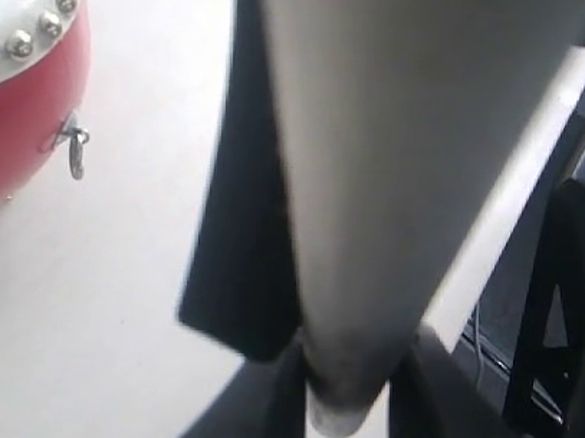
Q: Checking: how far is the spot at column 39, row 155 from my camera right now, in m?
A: 0.260 m
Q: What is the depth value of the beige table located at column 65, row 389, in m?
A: 0.273 m
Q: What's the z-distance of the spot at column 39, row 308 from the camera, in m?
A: 0.284 m
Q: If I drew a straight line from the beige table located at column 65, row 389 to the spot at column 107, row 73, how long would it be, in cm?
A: 15.3 cm
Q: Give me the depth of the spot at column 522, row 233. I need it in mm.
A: 412 mm
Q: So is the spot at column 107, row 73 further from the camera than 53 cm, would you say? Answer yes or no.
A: no
